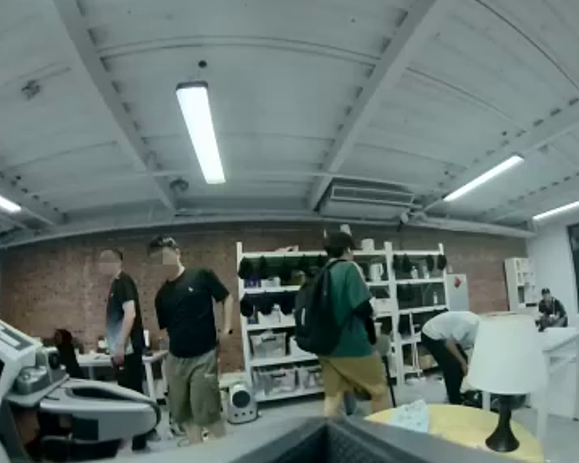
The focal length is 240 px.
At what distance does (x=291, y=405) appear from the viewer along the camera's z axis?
2487 millimetres

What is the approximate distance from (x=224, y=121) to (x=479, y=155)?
3155 mm

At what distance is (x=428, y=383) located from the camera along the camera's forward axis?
99.78 inches

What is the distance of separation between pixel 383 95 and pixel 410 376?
3403mm

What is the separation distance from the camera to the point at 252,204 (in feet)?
13.231

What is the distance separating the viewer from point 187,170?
2782 millimetres

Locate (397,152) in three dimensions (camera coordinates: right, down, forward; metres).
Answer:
(1.318, -1.047, 2.941)

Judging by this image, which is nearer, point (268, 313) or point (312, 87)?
point (312, 87)

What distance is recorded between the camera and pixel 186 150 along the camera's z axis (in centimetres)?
279.6

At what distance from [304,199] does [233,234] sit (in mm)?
1291

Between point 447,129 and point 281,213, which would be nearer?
point 447,129

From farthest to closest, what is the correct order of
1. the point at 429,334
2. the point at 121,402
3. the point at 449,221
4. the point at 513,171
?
the point at 449,221 → the point at 513,171 → the point at 429,334 → the point at 121,402

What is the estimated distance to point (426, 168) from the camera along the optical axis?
3.238 metres

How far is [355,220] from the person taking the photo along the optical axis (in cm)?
409.1

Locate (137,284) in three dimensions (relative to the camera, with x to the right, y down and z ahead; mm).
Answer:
(-2306, 692, 3409)

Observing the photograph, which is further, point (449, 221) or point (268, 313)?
point (449, 221)

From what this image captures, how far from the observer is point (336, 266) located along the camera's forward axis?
1558mm

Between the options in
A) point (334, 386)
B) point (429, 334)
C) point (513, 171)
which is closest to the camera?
point (334, 386)

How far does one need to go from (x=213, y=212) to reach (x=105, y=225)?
1.752 metres

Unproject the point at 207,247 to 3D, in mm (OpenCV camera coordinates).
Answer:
(-1256, 216, 3727)

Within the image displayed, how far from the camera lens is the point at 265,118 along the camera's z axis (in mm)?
2448

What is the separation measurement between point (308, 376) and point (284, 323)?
74.3cm

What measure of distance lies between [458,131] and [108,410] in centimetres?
334.6
